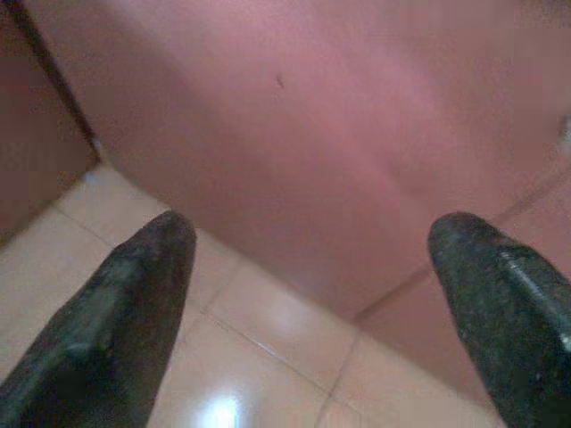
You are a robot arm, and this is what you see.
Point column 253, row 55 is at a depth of 315 mm.
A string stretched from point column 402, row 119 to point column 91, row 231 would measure 753 mm.
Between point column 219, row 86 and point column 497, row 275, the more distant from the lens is point column 219, row 86.
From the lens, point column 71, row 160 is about 795 mm away.
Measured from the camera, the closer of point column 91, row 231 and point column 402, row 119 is point column 402, row 119.
